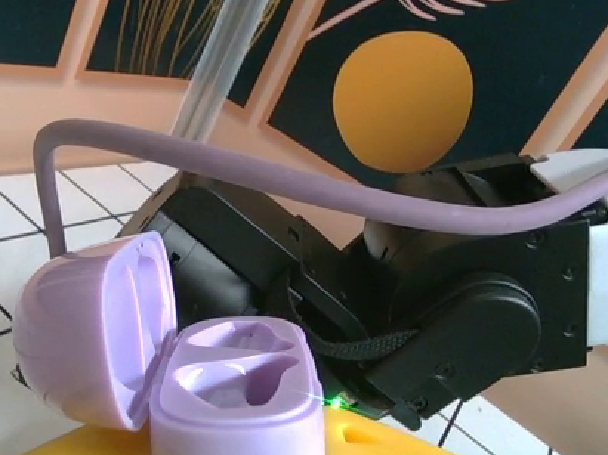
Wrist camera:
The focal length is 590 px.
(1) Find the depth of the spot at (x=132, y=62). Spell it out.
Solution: Seventy-one centimetres
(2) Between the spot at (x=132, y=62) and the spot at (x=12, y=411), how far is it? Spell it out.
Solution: Forty-eight centimetres
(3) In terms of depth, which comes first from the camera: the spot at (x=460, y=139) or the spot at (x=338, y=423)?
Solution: The spot at (x=338, y=423)
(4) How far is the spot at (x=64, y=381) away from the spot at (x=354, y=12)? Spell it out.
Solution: Seventy-six centimetres
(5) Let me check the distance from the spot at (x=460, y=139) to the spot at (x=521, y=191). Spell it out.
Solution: Fifty-three centimetres
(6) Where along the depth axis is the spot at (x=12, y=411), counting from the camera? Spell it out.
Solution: Thirty-six centimetres
